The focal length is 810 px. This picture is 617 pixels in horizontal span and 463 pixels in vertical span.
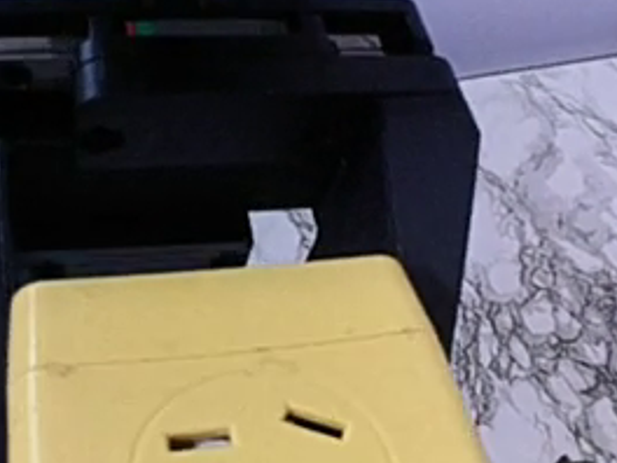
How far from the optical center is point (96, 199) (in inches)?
5.81

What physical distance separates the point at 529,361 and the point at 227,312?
1.409ft

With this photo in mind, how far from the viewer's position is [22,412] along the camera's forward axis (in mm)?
93

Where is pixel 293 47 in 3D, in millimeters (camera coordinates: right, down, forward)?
(-2, -33, 142)

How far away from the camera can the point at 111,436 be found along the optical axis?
0.300ft

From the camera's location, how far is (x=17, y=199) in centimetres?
14.3

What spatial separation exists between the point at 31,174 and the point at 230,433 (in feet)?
0.226

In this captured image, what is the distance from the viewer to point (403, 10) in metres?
0.156

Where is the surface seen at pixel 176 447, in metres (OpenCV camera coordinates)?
(-0.015, 0.026, 0.095)

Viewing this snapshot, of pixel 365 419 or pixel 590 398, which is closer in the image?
pixel 365 419

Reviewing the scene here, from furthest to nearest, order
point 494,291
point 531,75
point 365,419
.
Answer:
point 531,75, point 494,291, point 365,419

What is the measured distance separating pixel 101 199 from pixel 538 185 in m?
0.531

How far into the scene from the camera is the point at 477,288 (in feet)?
1.802

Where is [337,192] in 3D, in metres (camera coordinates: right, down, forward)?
(0.006, -0.008, 0.159)

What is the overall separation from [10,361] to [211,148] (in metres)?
0.058

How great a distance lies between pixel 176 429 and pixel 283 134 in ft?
0.217

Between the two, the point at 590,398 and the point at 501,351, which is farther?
the point at 501,351

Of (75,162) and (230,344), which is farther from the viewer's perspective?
(75,162)

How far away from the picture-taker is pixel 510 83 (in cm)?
74.2

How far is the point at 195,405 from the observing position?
0.096 meters

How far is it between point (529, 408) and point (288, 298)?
15.85 inches

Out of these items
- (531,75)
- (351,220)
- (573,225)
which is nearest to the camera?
(351,220)

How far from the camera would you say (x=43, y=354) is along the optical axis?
0.098 meters
